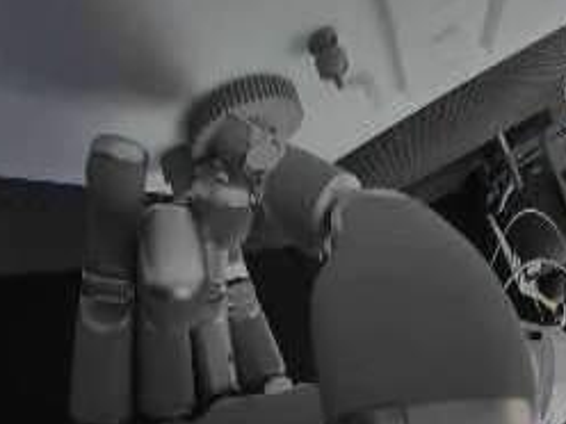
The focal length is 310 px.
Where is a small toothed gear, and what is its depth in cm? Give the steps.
Pixel: (272, 103)
Endpoints: (187, 124), (299, 102)
Span in the image = √((299 - 187)² + (124 - 102)²) = 114 px
True span ≈ 5.4 cm
Depth = focal length × true span / span in the image = 310 × 5.4 / 114 = 14.7 cm
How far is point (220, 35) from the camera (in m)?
0.104
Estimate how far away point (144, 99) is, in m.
0.116
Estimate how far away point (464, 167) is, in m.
1.285
